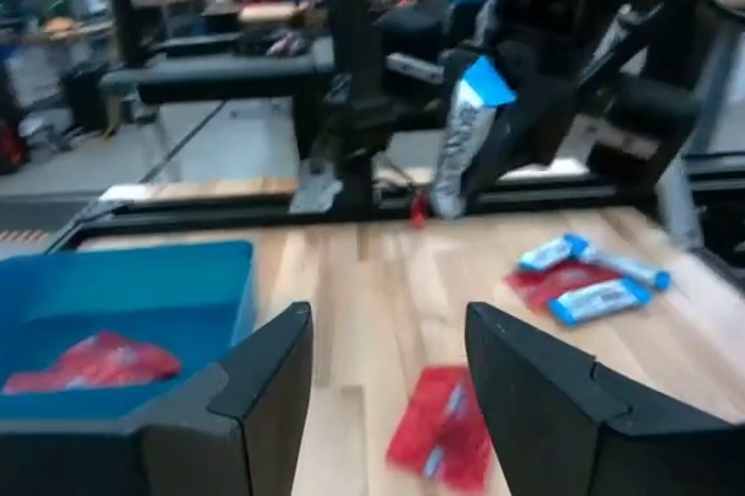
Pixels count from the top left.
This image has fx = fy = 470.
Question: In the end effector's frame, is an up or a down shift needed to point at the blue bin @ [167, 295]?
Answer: Down

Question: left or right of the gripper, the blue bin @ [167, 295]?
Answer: Left

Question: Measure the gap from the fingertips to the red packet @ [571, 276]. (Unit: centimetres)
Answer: 42.0 centimeters

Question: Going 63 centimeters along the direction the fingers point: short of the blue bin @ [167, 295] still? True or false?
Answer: False

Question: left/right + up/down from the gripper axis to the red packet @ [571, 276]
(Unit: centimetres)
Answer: Right: 21.2 centimeters; down: 14.0 centimeters

